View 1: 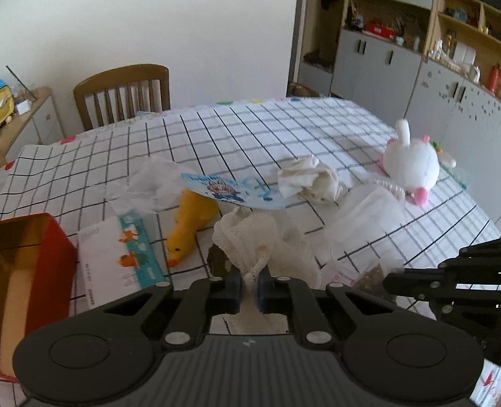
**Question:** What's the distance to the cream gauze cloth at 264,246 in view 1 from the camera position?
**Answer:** Roughly 5.7 in

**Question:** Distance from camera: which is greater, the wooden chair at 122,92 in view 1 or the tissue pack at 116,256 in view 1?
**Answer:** The wooden chair

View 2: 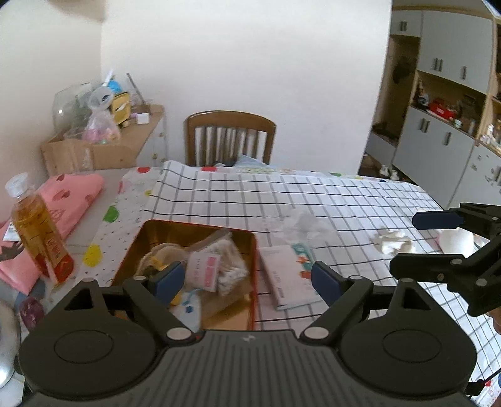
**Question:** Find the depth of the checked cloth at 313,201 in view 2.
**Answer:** Roughly 22.0 in

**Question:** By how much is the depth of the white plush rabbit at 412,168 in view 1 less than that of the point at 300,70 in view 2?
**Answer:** 30.1 in

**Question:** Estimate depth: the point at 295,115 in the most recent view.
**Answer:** Roughly 48.4 in

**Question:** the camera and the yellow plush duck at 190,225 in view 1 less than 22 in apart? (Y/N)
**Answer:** Y

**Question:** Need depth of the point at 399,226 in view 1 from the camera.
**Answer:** Roughly 11.5 in

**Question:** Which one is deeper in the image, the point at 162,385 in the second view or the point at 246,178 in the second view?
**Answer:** The point at 246,178 in the second view

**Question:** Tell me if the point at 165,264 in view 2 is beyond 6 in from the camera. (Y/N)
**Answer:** Y

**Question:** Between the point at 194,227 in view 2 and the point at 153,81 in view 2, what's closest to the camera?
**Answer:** The point at 194,227 in view 2

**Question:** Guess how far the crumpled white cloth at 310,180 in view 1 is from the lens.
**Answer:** Roughly 12.3 in

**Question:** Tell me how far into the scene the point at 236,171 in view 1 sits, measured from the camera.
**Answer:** Roughly 14.0 in

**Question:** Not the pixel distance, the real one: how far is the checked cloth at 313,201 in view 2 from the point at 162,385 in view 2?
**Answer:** Roughly 21.8 in

